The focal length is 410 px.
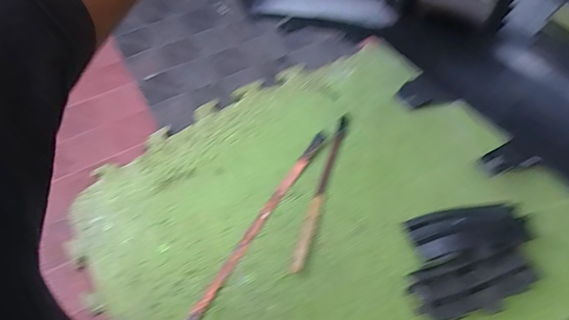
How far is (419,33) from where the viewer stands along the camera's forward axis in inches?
26.60

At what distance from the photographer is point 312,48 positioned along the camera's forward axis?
2.475ft

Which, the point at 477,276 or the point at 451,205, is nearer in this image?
the point at 477,276

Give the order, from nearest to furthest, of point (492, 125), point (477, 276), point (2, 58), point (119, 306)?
point (2, 58) → point (477, 276) → point (119, 306) → point (492, 125)

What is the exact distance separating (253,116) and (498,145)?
33.9cm

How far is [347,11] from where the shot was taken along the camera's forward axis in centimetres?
74.7

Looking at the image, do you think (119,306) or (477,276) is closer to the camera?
(477,276)

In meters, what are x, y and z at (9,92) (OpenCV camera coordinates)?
(-0.117, -0.029, 0.172)

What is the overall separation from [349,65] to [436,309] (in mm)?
396

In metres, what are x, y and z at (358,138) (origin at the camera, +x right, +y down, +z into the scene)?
(0.105, -0.030, 0.576)

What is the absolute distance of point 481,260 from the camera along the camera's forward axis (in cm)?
46.7

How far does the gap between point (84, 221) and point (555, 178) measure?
629 millimetres

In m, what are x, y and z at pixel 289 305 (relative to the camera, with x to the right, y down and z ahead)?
(0.005, 0.169, 0.475)

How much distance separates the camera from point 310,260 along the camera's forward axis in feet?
1.612

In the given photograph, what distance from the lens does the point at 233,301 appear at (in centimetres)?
48.6

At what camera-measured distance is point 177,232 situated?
0.532 metres

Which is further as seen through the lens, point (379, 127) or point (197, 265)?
point (379, 127)

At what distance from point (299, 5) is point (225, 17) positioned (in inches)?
68.46

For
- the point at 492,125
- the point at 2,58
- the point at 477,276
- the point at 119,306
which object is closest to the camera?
the point at 2,58

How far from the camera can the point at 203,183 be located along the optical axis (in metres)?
0.557

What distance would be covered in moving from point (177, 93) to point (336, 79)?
1.517 meters

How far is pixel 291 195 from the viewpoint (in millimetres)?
531

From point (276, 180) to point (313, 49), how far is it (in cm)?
31.8
